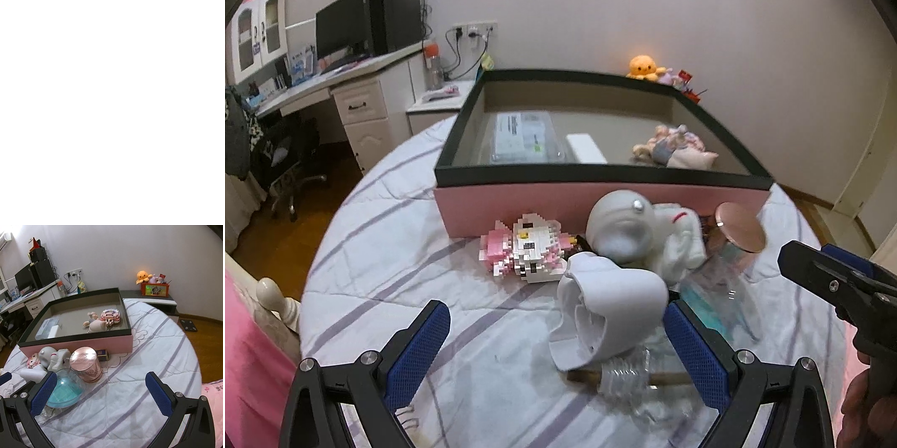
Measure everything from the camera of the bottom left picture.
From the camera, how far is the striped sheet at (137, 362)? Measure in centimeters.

18.7 cm

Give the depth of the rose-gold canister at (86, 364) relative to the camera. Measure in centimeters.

14.5 cm

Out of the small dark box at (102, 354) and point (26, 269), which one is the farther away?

point (26, 269)

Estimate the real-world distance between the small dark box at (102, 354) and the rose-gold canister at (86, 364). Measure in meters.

0.051 m

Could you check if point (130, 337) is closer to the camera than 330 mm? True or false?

true

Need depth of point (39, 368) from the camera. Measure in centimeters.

16.0 cm

